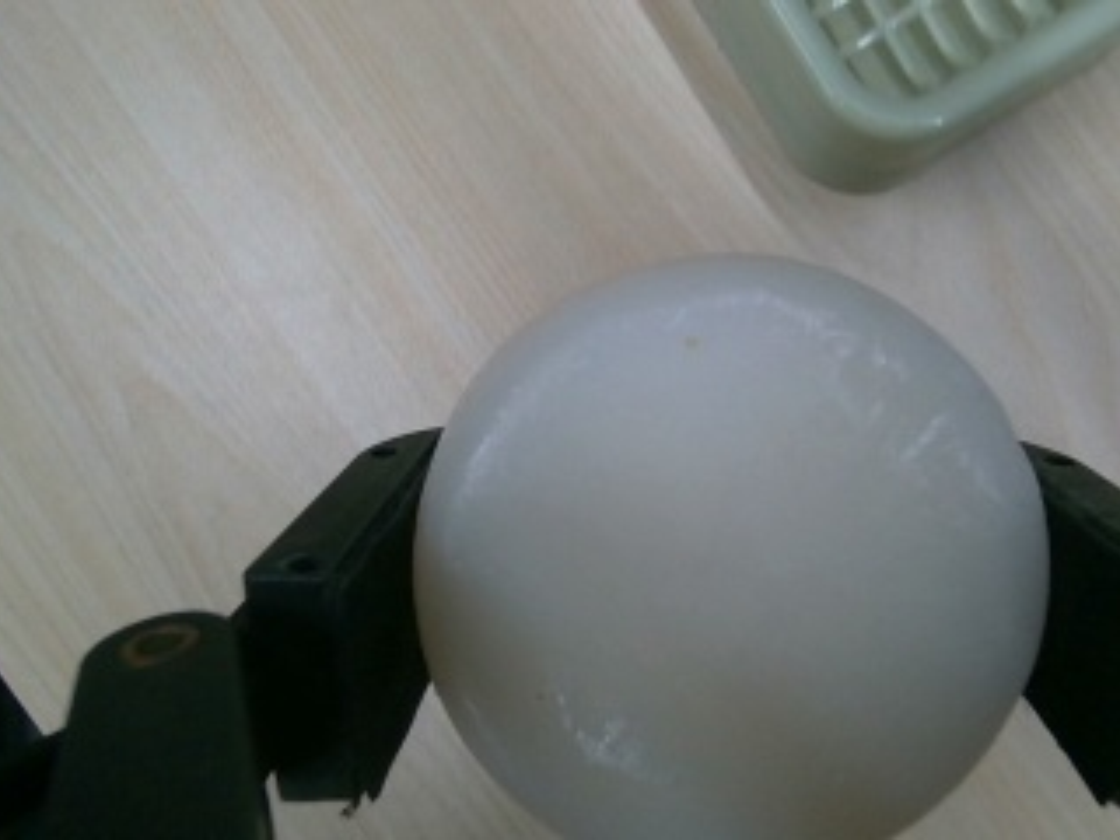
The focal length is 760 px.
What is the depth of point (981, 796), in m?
0.18
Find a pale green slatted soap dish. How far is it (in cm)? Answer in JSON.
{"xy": [876, 78], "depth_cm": 14.3}
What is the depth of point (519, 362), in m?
0.08
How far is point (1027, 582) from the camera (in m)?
0.08
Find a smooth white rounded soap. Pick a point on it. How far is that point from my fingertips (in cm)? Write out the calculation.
Where the fingertips would meet: pixel (691, 478), depth ≈ 11.2 cm
Smooth white rounded soap: pixel (733, 519), depth ≈ 7.1 cm
Forward = object depth - fingertip depth = 7.1 - 11.2 = -4.1 cm
Right of the fingertips ≈ 0.1 cm
Down from the fingertips ≈ 0.1 cm
Straight-line distance = sqrt(forward^2 + right^2 + down^2) = sqrt((-4.1)^2 + 0.1^2 + 0.1^2) = 4.1 cm
